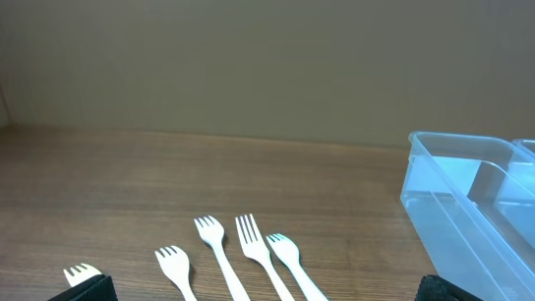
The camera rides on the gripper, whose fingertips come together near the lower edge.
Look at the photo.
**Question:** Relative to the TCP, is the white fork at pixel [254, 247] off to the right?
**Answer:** Nope

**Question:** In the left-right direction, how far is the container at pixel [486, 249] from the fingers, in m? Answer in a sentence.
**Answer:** Seen from the wrist camera, the container at pixel [486, 249] is offset from the fingertips by 0.177 metres to the right.

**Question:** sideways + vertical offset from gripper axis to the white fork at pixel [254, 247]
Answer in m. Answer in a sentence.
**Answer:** In gripper coordinates, pointing the fingers straight at the white fork at pixel [254, 247] calls for a shift of 0.016 metres to the left and 0.152 metres down.

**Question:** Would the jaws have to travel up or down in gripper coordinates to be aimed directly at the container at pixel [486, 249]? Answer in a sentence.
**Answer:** To aim directly at the container at pixel [486, 249], the end effector must shift, in its own frame, down.

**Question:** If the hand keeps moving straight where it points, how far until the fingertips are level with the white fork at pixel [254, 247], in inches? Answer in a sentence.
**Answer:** The approach-axis offset between the TCP and the white fork at pixel [254, 247] is 8.4 inches.

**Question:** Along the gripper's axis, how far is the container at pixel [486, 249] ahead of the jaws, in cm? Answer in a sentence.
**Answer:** For the fingertips to be even with the container at pixel [486, 249], the arm must advance 13.5 centimetres.

